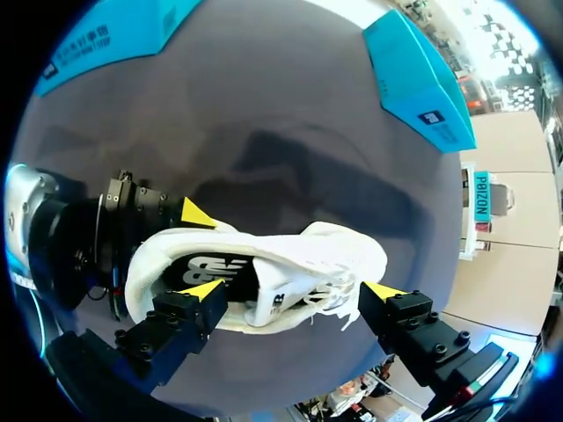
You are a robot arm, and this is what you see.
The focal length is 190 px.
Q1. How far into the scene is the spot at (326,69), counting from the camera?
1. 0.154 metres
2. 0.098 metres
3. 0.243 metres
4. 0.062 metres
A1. 3.

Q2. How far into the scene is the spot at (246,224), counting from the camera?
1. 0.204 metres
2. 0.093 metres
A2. 1.

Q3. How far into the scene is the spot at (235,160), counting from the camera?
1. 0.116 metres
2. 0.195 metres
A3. 2.

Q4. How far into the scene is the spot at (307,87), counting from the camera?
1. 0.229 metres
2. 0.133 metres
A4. 1.

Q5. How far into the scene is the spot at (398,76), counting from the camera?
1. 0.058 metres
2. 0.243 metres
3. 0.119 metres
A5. 2.

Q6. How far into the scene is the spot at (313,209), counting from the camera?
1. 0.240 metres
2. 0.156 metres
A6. 1.

